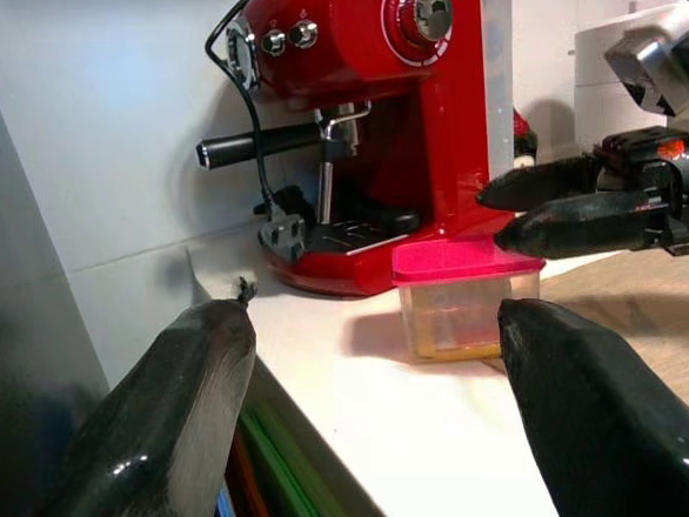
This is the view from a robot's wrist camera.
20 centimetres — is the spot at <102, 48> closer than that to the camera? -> No
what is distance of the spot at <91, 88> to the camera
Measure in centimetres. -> It's 52.3 centimetres away.
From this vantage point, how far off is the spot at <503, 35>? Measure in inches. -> I'd say 18.6 inches.
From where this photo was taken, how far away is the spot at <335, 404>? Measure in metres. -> Estimated at 0.302 metres.
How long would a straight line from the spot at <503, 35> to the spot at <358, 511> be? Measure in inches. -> I get 17.5 inches.
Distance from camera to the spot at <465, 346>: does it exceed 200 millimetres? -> Yes
